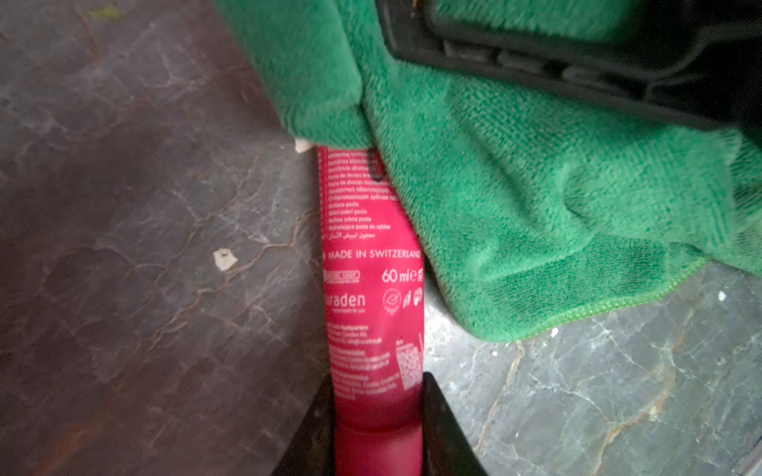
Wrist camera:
The end effector reaches the small white scrap near column 223, row 255 with its fingertips after moving 5 cm to the left, 4 cm up and 2 cm forward.
The green cloth near column 570, row 205 lies at roughly 8 cm from the camera.
Relative to the gripper's fingertips, the red toothpaste tube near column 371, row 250 is positioned 0 cm to the left, 5 cm up and 1 cm forward.
Seen from the wrist camera, the green cloth near column 570, row 205 sits off the gripper axis vertically, at 6 cm up.
To grasp the green cloth near column 570, row 205, the jaws have to slide right.
